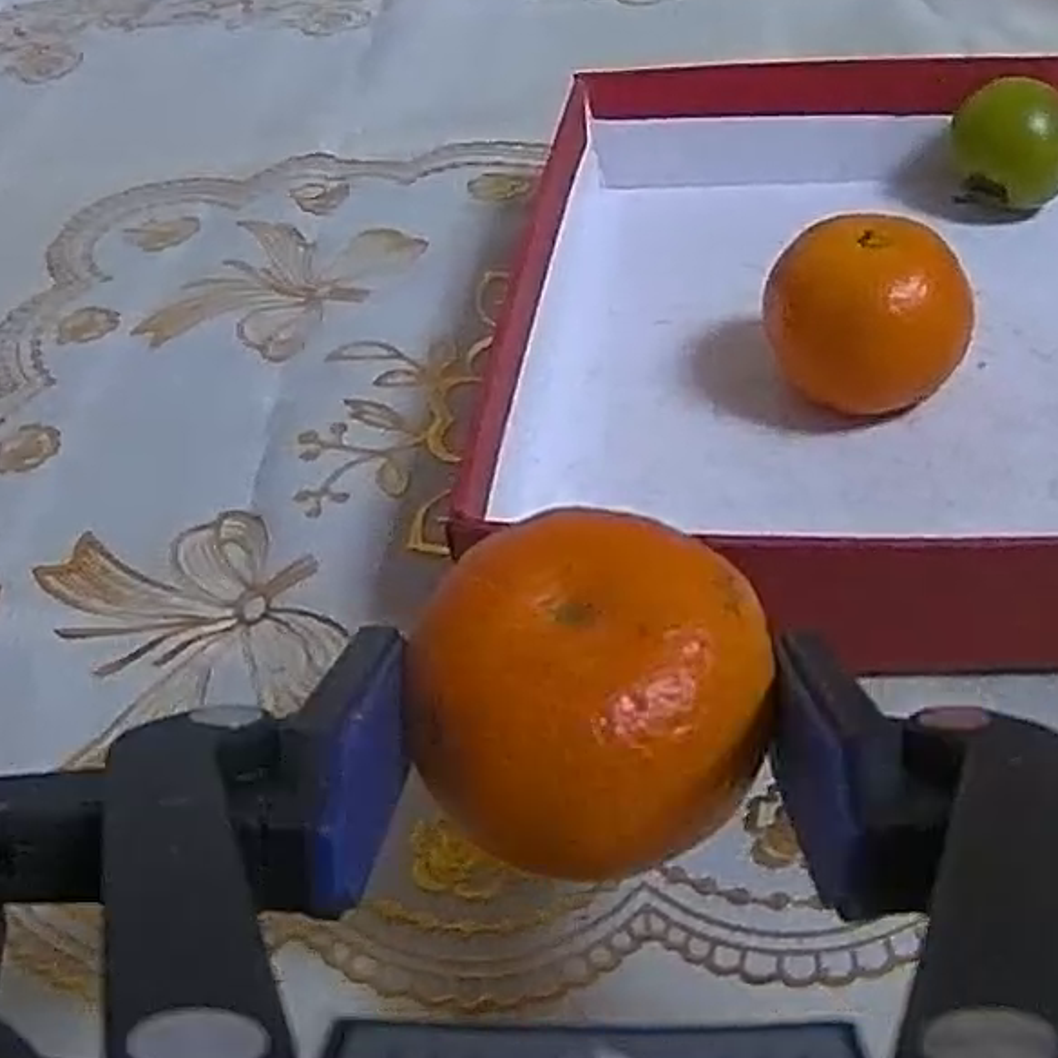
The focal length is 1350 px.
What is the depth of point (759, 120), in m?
0.36
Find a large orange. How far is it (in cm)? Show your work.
Position in the image: (589, 674)
Opposite edges: (406, 694), (770, 694)
Size in the image = 770 − 406 = 364 px
Actual size ≈ 3.6 cm
Distance = focal length × actual size ÷ size in the image = 1350 × 3.6 ÷ 364 = 13.4 cm
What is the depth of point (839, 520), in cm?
25.4
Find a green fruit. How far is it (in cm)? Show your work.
Position in the image: (1011, 144)
Opposite edges: (1013, 76), (1013, 209)
Size in the image = 209 − 76 = 133 px
Actual size ≈ 3.4 cm
Distance = focal length × actual size ÷ size in the image = 1350 × 3.4 ÷ 133 = 34.5 cm
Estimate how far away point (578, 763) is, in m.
0.12
